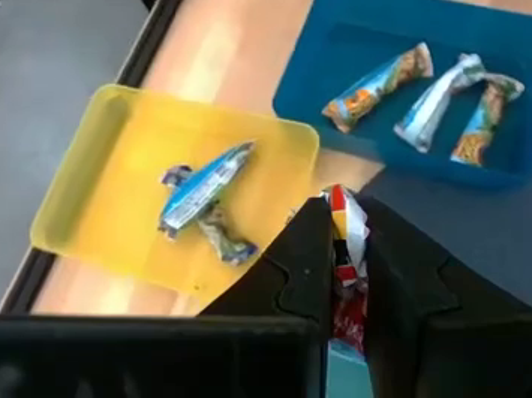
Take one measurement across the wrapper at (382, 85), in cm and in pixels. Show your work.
Physical span ≈ 13.3 cm
Opposite edges: (333, 120), (429, 54)
Span in pixels = √((429 - 333)² + (120 - 54)²) = 116 px
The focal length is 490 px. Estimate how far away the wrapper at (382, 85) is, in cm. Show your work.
Distance = focal length · physical span / span in pixels = 490 · 13.3 / 116 = 56.2 cm
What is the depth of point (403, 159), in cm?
48.4
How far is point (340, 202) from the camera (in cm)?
10.0
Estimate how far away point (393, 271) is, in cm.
6.9
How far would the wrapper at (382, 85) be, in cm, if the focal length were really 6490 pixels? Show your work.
Distance = focal length · physical span / span in pixels = 6490 · 13.3 / 116 = 744.1 cm
